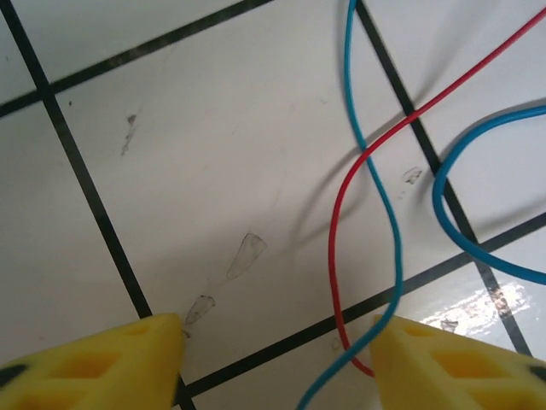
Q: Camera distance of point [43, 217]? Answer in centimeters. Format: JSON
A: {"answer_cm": 10.0}
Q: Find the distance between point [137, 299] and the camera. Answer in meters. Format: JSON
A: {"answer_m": 0.100}
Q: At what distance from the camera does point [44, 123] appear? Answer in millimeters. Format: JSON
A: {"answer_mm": 101}
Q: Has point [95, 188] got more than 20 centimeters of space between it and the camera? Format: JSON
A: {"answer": false}
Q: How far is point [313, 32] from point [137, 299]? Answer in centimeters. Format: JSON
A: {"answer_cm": 9.8}
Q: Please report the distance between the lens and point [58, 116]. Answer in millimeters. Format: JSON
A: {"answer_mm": 101}
